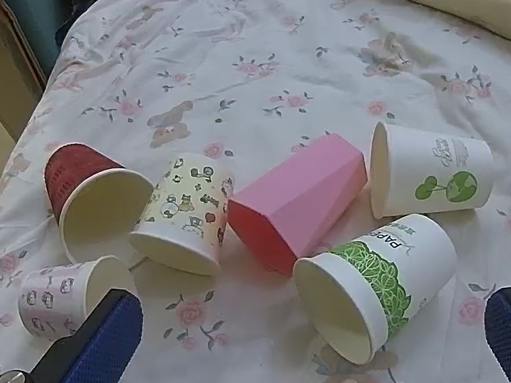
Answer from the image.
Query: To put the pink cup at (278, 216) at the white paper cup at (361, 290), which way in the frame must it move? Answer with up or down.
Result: down
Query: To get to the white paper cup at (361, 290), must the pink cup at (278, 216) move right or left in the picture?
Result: right
